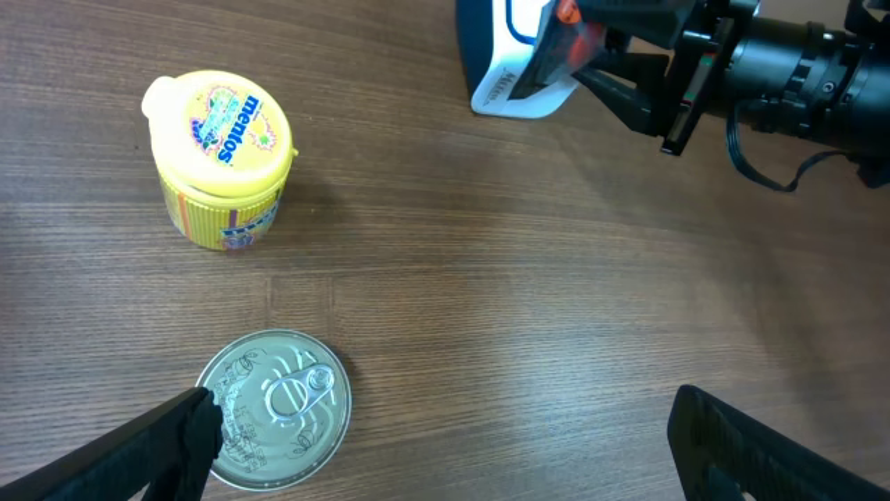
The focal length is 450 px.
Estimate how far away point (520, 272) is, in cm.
34.8
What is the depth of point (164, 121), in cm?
16.9
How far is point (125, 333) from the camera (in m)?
0.228
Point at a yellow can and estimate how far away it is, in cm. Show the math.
Pixel: (224, 152)
Opposite edges: (159, 173), (291, 140)
Apparent size = √((291 - 159)² + (173 - 140)²) = 136 px
Real size ≈ 5.4 cm
Distance from the camera = focal length · real size / apparent size = 450 · 5.4 / 136 = 17.9 cm
